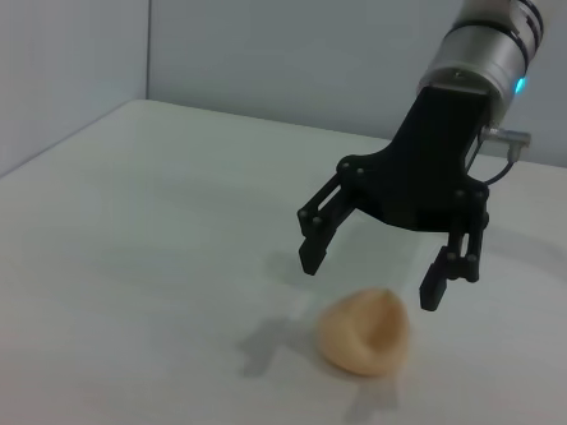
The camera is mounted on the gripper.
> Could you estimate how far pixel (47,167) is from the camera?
72.4 centimetres.
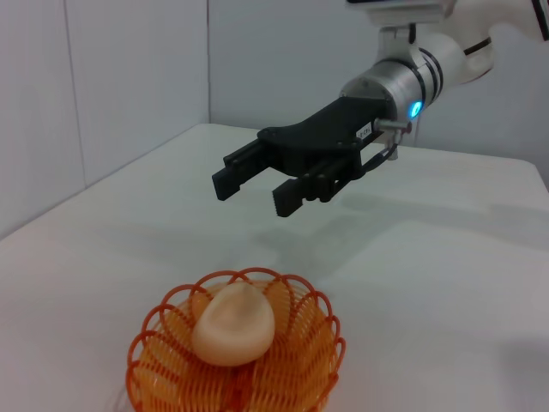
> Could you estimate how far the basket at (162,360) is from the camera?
37.5 centimetres.
